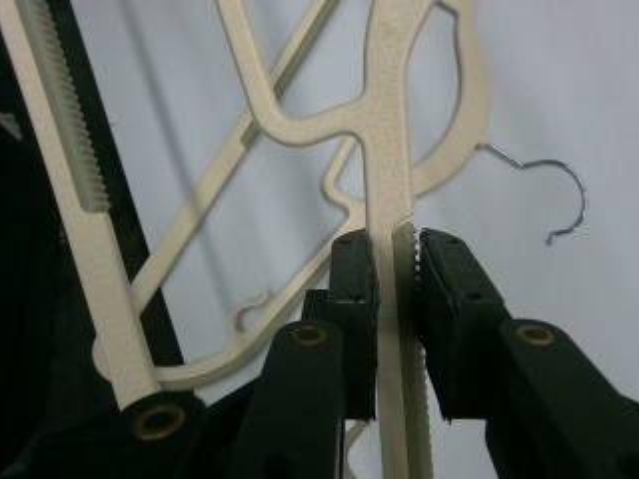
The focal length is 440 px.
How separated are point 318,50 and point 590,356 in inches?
9.46

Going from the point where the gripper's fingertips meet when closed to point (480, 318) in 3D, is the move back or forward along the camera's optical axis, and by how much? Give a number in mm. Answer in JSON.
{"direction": "back", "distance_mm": 40}

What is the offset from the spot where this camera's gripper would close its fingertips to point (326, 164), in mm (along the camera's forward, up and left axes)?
(135, 49, 14)

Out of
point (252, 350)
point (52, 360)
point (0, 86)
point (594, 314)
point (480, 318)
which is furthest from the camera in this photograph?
point (0, 86)

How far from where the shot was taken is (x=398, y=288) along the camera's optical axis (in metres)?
0.10

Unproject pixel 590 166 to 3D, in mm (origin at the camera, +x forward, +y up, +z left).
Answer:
(260, 46, -171)

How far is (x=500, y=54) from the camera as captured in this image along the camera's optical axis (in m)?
0.27

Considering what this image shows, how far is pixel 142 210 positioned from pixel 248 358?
94 mm

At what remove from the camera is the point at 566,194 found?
0.26 metres

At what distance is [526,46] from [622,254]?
0.15 meters

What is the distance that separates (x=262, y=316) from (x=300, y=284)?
0.083 feet

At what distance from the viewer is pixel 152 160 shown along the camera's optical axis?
0.24 meters

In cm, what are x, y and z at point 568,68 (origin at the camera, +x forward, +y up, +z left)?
(27.0, 11.2, -16.3)

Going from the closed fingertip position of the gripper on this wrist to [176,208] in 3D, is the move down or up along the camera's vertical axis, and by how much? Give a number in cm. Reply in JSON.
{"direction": "up", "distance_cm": 2.3}

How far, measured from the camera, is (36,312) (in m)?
0.30

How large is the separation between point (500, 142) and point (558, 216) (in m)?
0.06

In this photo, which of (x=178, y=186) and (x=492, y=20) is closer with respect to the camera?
(x=178, y=186)

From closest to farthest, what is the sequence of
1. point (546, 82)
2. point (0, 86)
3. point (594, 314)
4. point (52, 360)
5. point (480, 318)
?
point (480, 318) → point (594, 314) → point (546, 82) → point (52, 360) → point (0, 86)

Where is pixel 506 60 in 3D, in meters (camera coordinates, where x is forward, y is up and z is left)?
(0.267, 0.114, -0.119)

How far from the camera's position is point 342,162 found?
0.800 feet

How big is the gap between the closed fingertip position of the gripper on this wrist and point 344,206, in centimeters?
13.0

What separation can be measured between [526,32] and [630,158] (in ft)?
0.35

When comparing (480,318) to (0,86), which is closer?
(480,318)

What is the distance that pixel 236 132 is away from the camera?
241 millimetres

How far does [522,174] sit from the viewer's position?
255 mm

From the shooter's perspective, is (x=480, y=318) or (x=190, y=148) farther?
(x=190, y=148)

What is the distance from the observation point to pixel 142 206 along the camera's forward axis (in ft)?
0.77
